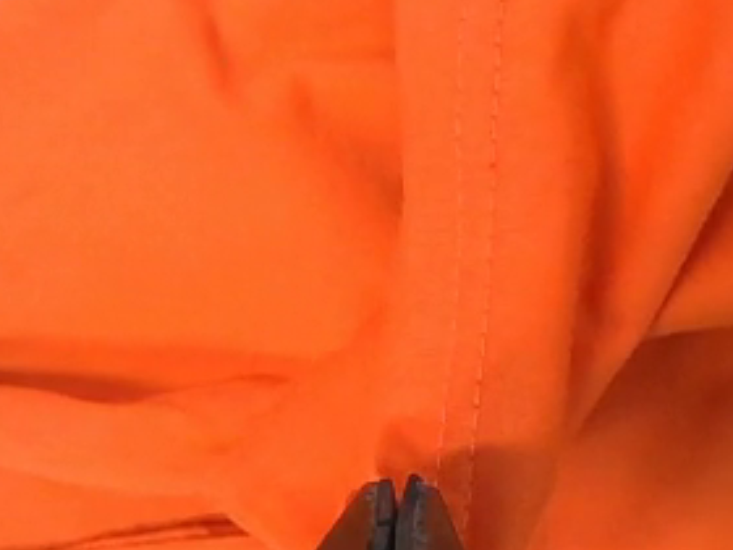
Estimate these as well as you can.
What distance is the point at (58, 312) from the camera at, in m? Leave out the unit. 0.216
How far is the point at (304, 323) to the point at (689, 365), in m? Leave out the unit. 0.073
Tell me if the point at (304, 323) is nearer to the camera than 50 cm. Yes
